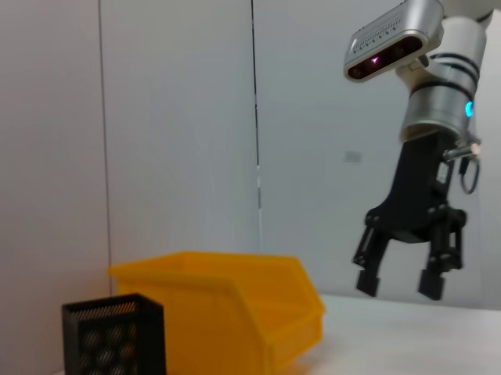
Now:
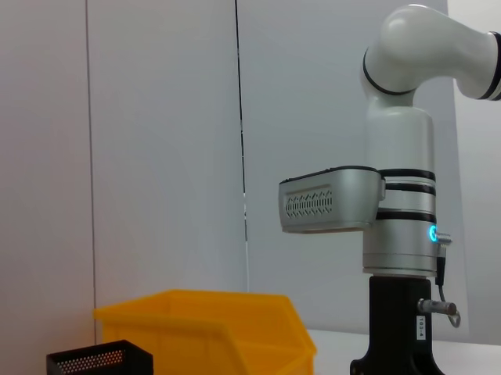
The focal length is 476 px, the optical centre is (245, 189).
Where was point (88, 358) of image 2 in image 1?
[102, 309]
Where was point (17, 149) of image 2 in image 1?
[33, 109]
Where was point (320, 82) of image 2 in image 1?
[336, 47]
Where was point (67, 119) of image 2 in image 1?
[81, 80]
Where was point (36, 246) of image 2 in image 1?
[52, 204]
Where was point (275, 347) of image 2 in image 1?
[285, 306]
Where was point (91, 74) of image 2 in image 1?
[105, 36]
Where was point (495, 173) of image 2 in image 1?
out of view
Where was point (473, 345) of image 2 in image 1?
[484, 312]
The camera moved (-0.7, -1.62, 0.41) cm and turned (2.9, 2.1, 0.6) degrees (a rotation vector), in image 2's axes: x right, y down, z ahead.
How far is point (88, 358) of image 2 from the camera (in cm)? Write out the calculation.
In image 1: (102, 309)
Lens distortion: small
Without the rotation = (102, 309) rotated by (-2.9, -2.1, -0.6) degrees = (82, 338)
Shift in y = 338 - 358 = -20 px
Pixels from centre = 338 - 189 = 149 px
Depth = (focal length * move down - pixels from centre * move ahead) / shift = (476 * (-1.62) - 149 * 0.41) / (-20) = (-771.12 - 61.09) / (-20) = -832.21 / (-20) = 41.6 cm
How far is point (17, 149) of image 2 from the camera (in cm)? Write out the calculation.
In image 1: (33, 109)
Lens distortion: small
Without the rotation = (33, 109) rotated by (-2.9, -2.1, -0.6) degrees = (13, 135)
Shift in y = 135 - 149 = -14 px
Pixels from centre = 135 - 189 = -54 px
Depth = (focal length * move down - pixels from centre * move ahead) / shift = (476 * (-1.62) - (-54) * 0.41) / (-14) = (-771.12 - (-22.14)) / (-14) = -748.98 / (-14) = 53.5 cm
